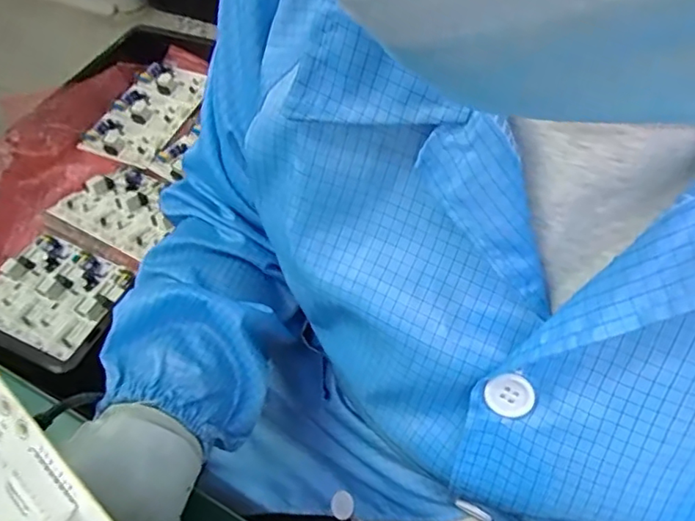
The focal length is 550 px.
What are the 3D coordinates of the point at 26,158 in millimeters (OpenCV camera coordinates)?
(-494, -158, 885)

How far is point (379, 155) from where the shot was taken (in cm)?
23.9

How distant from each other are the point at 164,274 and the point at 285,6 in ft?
0.67

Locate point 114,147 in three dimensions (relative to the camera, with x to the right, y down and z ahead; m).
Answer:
(-0.383, -0.188, 0.940)

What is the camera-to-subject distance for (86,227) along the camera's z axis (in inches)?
33.04

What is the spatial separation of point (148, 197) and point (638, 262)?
0.81 m

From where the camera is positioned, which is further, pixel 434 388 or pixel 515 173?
pixel 434 388

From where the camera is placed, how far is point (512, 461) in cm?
22.7

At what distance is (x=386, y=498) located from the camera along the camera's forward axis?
38.4 centimetres

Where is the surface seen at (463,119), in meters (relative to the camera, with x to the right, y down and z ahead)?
(0.044, -0.054, 0.206)

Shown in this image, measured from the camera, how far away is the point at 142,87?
3.337ft

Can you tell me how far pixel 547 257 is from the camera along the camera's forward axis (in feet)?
0.72

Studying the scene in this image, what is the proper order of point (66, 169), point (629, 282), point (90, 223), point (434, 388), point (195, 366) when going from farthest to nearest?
point (66, 169)
point (90, 223)
point (195, 366)
point (434, 388)
point (629, 282)

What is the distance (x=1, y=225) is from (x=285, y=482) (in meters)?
0.67

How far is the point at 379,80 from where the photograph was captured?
0.698 feet

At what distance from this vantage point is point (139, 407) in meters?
0.31

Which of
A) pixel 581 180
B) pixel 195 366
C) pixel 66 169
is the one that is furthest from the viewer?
pixel 66 169

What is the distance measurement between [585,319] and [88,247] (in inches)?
30.13

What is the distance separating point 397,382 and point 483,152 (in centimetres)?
11.5

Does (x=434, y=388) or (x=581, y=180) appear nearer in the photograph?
(x=581, y=180)

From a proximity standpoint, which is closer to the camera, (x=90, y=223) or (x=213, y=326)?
(x=213, y=326)

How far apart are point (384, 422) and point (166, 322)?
0.16m

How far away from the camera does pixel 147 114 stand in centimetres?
97.8
